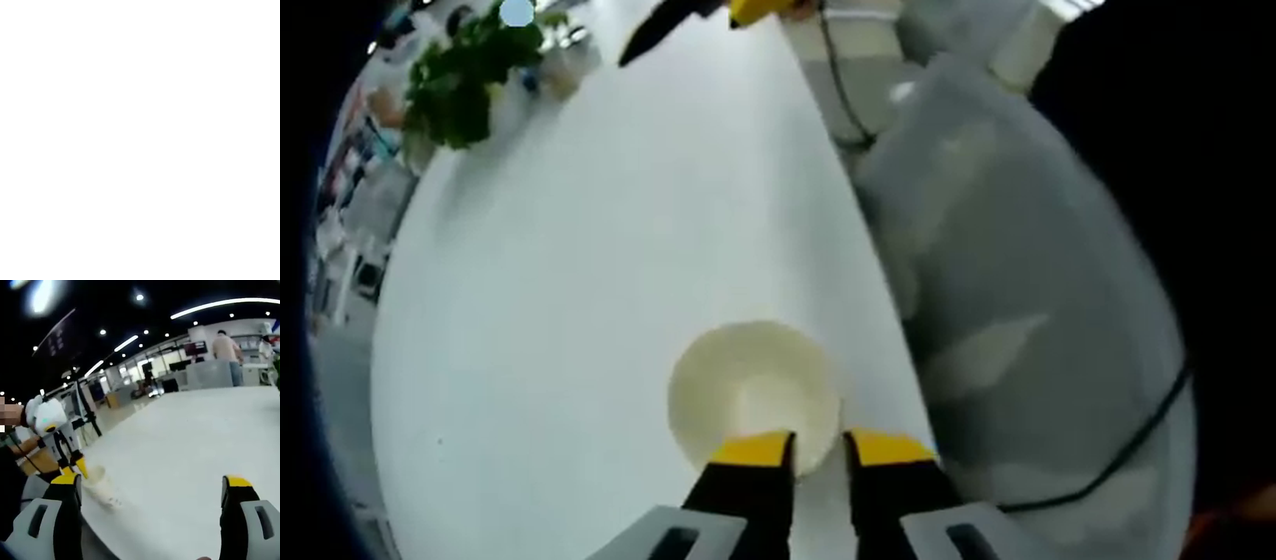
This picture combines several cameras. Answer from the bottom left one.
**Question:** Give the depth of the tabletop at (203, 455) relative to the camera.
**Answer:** around 33 centimetres

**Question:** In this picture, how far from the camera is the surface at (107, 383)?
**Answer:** around 577 centimetres

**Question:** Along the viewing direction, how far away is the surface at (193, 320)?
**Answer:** around 331 centimetres

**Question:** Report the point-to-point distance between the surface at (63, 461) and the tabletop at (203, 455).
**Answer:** around 38 centimetres

